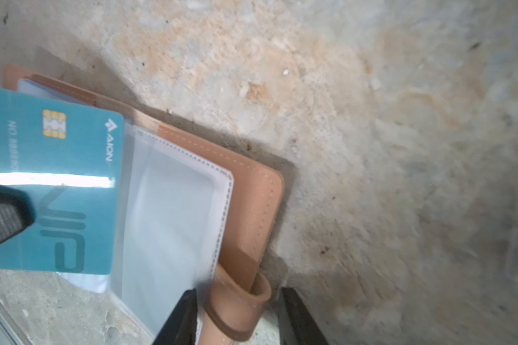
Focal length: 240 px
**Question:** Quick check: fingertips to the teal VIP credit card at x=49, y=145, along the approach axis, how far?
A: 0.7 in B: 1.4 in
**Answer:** B

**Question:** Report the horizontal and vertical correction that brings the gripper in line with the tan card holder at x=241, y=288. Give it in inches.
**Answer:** right by 0.0 in and up by 0.2 in

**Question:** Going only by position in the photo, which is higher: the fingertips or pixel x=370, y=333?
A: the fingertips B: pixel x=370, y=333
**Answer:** A

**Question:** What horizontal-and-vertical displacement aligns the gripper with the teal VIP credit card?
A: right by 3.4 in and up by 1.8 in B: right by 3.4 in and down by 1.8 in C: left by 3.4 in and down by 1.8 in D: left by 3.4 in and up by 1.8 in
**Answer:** D

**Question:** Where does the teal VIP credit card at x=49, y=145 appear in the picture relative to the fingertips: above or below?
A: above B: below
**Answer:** A

